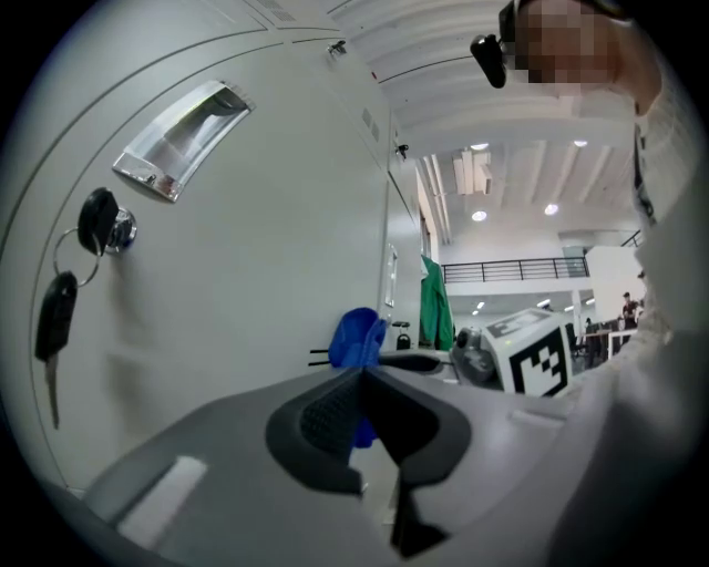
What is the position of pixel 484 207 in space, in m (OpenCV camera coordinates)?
(4.054, -2.420, 4.271)

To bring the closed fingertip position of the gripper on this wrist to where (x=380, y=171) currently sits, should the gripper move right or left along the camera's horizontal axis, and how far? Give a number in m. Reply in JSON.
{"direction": "right", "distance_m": 0.037}

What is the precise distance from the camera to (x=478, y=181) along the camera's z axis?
11.698 feet

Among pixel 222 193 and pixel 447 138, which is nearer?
pixel 222 193

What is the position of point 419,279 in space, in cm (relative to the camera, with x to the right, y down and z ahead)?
(18.8, -1.2, 48.4)

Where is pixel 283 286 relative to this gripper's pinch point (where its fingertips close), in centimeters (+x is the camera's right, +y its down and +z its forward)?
(-6.1, -5.2, 0.4)

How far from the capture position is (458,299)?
18.340 feet

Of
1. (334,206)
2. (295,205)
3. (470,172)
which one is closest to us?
(295,205)

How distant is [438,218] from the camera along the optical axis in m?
5.108

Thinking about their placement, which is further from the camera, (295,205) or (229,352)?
(295,205)

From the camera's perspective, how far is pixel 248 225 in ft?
0.303

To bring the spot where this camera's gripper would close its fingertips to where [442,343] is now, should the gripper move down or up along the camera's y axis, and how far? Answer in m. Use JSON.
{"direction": "down", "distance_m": 0.375}

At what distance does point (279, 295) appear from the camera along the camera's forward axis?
111 millimetres

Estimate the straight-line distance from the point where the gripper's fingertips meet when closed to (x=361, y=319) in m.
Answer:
0.062

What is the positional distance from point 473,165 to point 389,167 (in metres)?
4.999

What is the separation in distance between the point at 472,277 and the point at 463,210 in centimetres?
231.6

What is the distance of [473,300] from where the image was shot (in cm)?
535.6

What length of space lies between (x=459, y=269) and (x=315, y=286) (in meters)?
6.568

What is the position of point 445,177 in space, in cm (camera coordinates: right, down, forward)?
(245.3, -292.5, 382.9)

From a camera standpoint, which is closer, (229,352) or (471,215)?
(229,352)

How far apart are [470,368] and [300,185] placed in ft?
0.682

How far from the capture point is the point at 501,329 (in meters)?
0.120

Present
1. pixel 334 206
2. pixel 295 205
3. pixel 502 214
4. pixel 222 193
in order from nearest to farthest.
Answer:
pixel 222 193 < pixel 295 205 < pixel 334 206 < pixel 502 214

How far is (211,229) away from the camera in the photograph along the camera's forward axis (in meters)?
0.073

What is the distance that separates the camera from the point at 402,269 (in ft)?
1.132

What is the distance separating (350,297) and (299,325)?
0.072 m

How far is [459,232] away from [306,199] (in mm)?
6884
